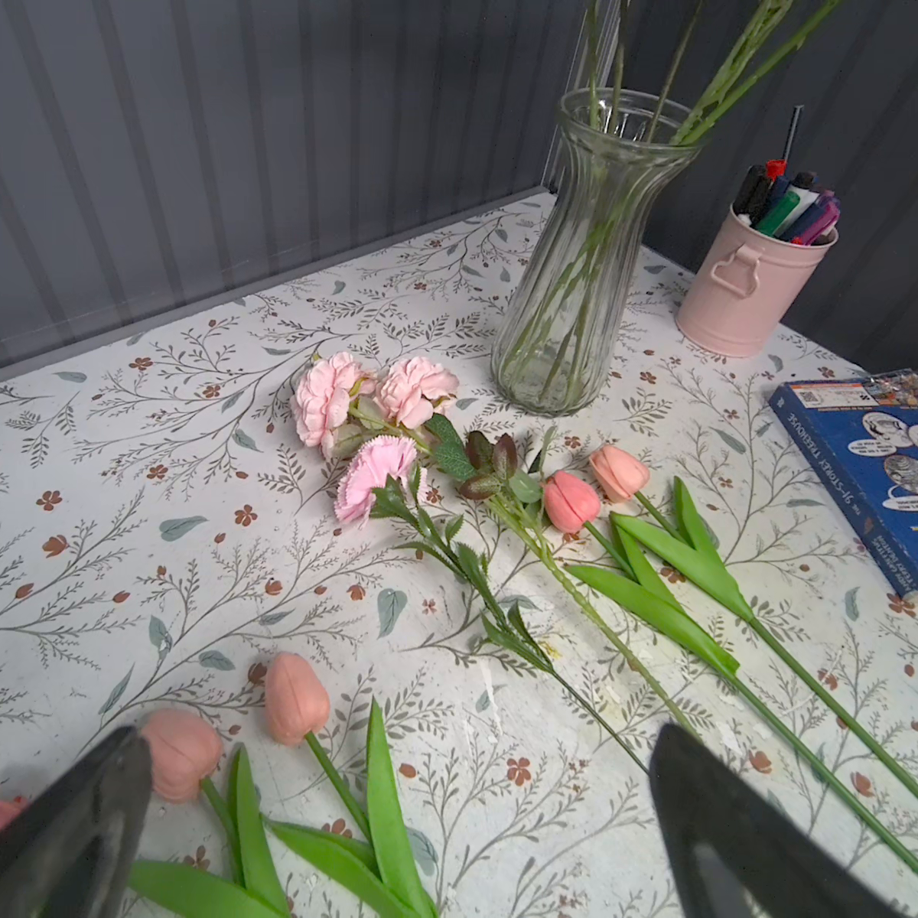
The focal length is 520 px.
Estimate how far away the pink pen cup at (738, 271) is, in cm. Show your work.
Real size ≈ 8.7 cm
Edges: (707, 256), (793, 299)
Apparent size = √((793 - 707)² + (299 - 256)²) = 96 px
Distance from the camera = focal length × real size / apparent size = 520 × 8.7 / 96 = 47.1 cm
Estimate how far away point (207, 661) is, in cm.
31.2
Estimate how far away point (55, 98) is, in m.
0.39
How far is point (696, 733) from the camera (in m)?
0.29
